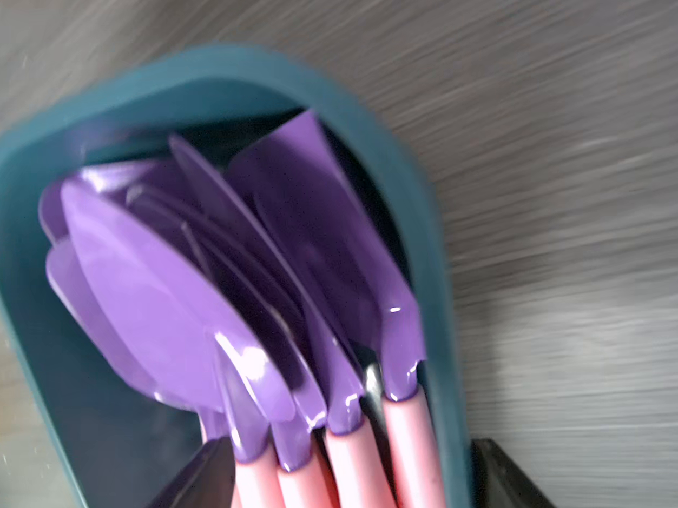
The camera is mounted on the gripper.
the spot at (294, 507) observed depth:
117 mm.
the spot at (632, 96) camera depth:
98 mm.
camera range to the spot at (28, 2):
183 mm.
distance the spot at (632, 96) to the spot at (578, 42):
21 mm.
